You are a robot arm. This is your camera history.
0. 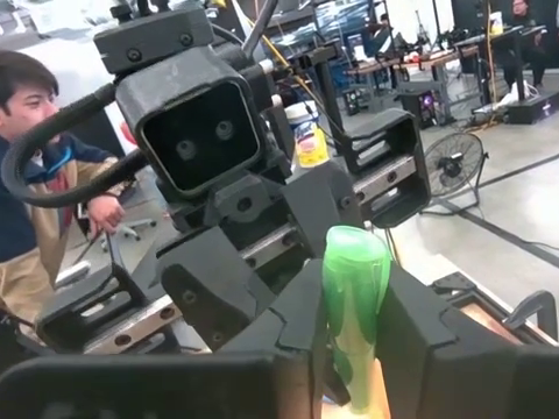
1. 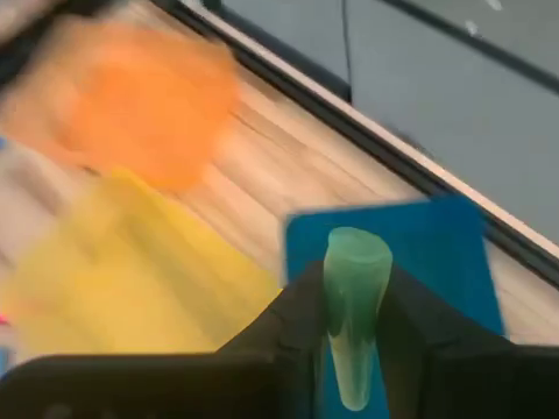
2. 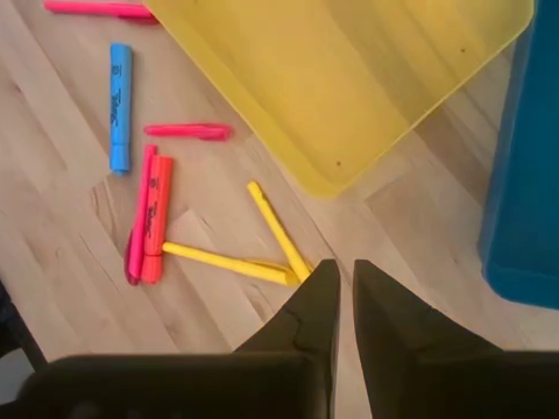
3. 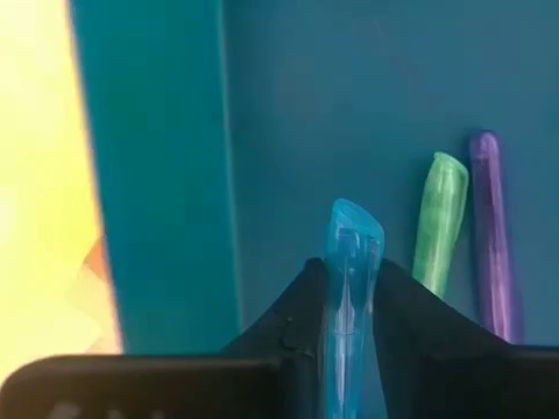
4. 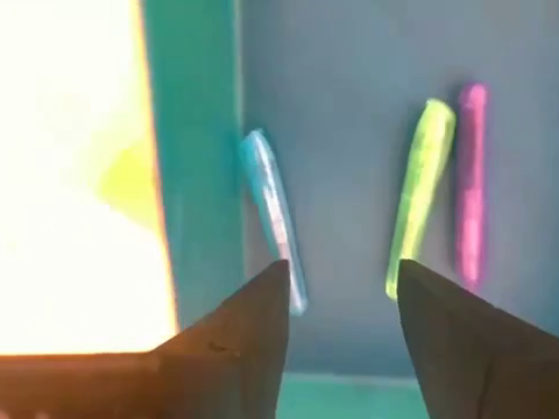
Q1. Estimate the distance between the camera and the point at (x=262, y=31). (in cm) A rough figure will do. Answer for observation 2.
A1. 33 cm

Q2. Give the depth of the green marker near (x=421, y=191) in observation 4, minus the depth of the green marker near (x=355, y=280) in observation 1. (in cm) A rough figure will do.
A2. 6 cm

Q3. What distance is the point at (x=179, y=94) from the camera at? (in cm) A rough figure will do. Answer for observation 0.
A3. 15 cm

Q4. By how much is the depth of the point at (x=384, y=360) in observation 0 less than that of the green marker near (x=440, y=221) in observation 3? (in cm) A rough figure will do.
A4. 4 cm

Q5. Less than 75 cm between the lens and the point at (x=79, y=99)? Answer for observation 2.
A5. Yep

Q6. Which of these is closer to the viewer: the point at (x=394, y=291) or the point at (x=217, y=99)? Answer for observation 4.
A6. The point at (x=217, y=99)

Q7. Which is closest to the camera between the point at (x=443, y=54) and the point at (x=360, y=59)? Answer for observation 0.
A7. The point at (x=443, y=54)

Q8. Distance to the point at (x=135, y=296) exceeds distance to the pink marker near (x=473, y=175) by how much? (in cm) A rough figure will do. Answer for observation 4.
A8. 5 cm

